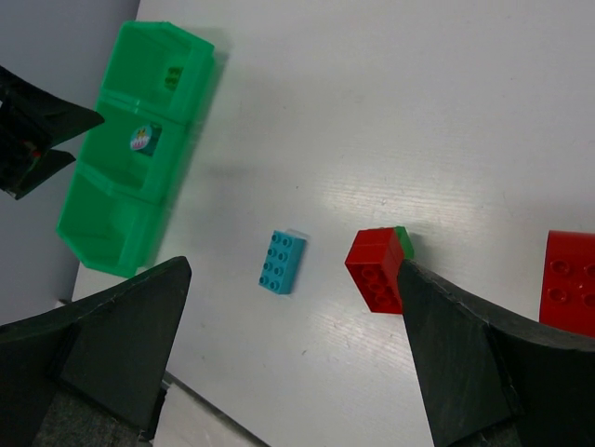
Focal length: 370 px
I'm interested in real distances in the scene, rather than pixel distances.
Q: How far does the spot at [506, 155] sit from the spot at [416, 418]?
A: 23.1 centimeters
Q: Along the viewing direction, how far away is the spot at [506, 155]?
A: 29.5 centimeters
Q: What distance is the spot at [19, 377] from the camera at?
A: 6.3 centimeters
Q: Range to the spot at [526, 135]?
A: 28.8 centimeters
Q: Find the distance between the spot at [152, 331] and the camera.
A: 11.6 centimeters
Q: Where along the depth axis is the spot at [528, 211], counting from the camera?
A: 28.0 centimeters
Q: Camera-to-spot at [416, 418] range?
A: 30.7 centimeters
